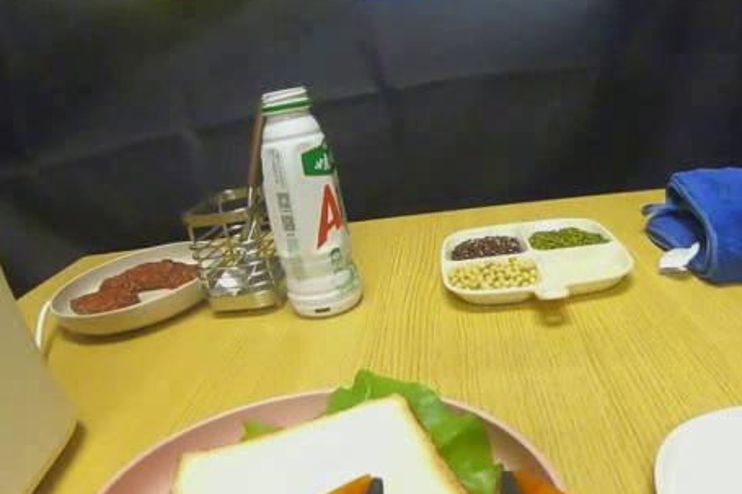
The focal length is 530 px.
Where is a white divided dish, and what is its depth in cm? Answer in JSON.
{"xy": [586, 268], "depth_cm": 43.0}
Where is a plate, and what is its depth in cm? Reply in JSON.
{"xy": [159, 304], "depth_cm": 44.1}
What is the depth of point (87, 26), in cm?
64.8
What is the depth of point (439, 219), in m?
0.66
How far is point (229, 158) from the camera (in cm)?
74.9
